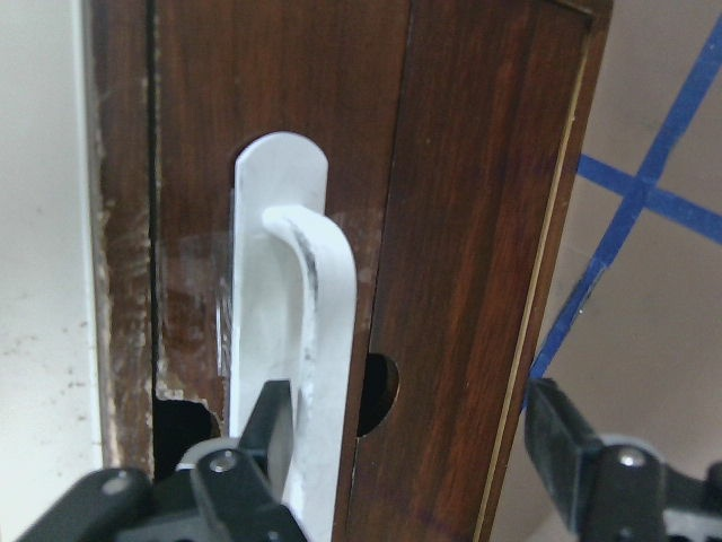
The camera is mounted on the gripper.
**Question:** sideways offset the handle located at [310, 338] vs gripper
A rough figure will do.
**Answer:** left: 1 in

